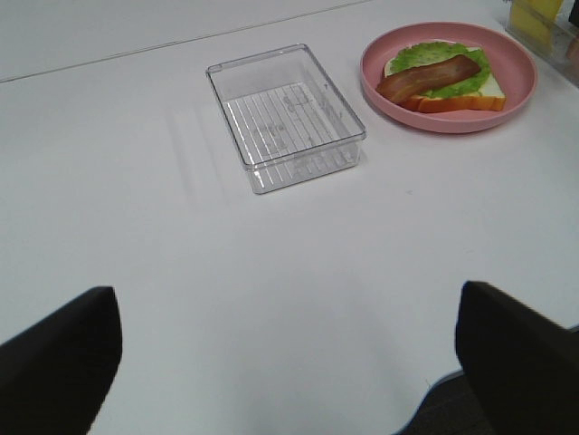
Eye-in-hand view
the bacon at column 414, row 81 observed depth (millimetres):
533
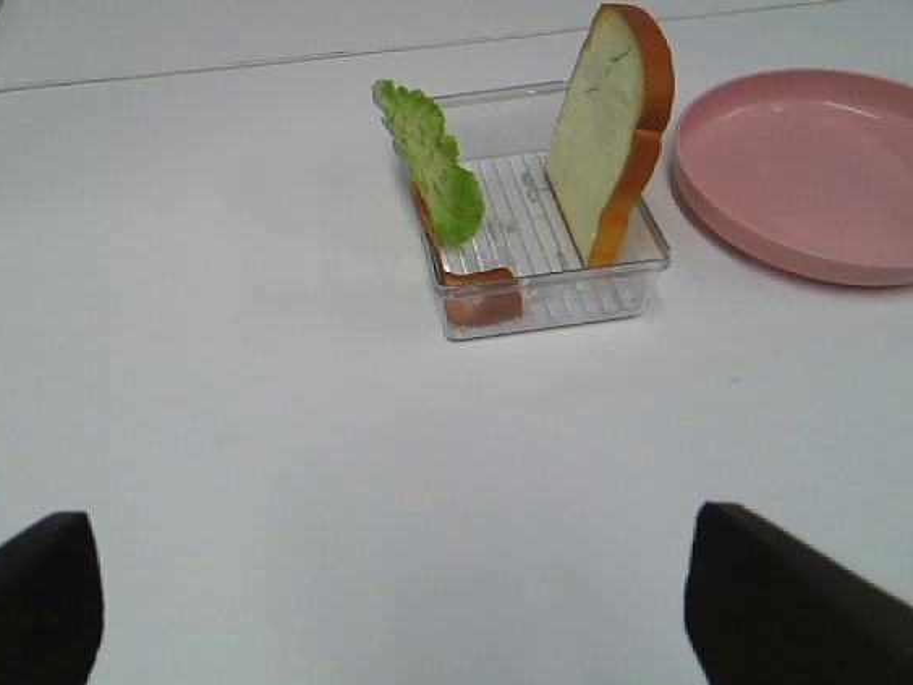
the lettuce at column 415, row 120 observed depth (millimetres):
498
